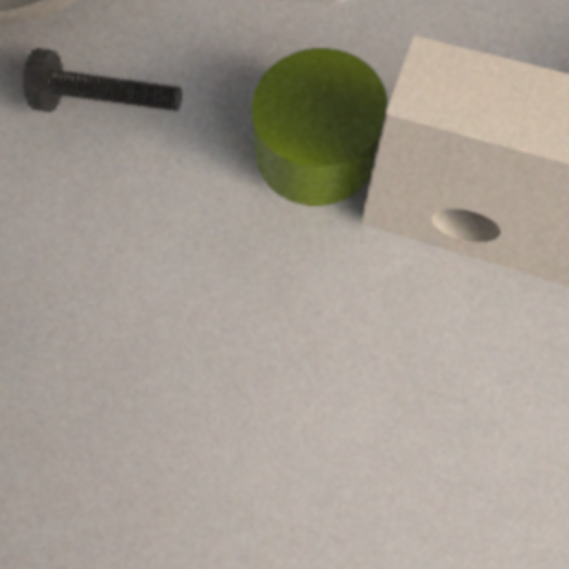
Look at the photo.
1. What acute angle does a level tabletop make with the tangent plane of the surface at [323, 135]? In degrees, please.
0 degrees
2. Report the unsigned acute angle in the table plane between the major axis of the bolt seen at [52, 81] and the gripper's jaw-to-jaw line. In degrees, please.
13 degrees
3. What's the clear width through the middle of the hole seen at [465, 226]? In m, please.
0.023m
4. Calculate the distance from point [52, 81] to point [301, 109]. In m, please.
0.101m
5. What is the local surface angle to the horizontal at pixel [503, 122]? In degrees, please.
0 degrees
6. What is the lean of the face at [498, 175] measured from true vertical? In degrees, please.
0 degrees
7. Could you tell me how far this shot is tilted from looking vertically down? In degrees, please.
19 degrees
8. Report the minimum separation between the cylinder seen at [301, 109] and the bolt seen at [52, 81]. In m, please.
0.032m
